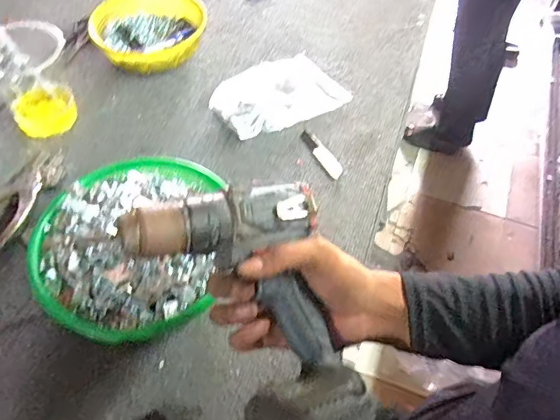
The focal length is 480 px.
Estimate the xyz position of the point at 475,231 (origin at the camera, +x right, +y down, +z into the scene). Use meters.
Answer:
(0.787, 0.088, 1.922)

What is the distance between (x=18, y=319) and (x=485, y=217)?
1837mm

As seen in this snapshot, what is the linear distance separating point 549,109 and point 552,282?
214.6 centimetres

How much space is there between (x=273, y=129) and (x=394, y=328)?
419 mm

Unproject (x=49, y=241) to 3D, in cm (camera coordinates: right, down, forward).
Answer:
(-25.6, 3.5, 53.1)

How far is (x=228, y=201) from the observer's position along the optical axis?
1.214ft

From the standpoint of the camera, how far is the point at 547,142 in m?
2.137

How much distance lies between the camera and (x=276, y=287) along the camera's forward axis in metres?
0.382

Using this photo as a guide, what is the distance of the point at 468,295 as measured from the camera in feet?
1.337

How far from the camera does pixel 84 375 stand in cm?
51.7

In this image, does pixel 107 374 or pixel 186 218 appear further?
pixel 107 374

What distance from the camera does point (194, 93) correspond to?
2.570ft

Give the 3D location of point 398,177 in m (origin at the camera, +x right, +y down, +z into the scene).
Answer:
(0.519, -0.145, 2.092)

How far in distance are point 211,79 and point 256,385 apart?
512 mm

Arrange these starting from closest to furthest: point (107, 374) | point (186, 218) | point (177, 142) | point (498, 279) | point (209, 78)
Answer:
point (186, 218)
point (498, 279)
point (107, 374)
point (177, 142)
point (209, 78)

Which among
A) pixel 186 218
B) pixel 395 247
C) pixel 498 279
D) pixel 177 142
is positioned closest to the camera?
pixel 186 218

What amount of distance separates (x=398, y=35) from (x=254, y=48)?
27.5 cm

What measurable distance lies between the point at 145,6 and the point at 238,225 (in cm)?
63.9

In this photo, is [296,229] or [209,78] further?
[209,78]

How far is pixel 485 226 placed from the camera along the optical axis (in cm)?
195.1

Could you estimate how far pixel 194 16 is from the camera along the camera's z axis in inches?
33.28

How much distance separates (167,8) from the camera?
2.762 ft

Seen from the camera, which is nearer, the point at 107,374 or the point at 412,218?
the point at 107,374
